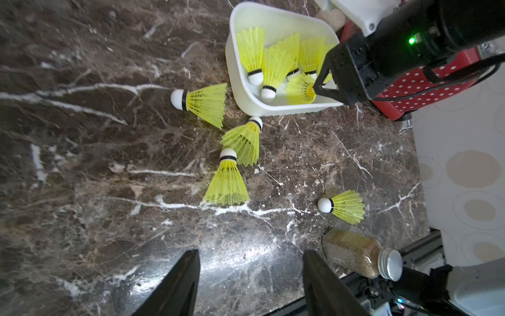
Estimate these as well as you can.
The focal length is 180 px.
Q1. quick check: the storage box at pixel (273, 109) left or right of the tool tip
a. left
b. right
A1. b. right

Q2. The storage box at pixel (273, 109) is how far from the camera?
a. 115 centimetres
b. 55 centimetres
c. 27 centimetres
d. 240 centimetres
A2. c. 27 centimetres

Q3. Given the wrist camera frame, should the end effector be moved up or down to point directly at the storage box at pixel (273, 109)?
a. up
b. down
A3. a. up

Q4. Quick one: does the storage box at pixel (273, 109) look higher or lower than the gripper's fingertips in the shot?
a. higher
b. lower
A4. a. higher

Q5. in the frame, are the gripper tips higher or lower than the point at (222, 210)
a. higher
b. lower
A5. b. lower

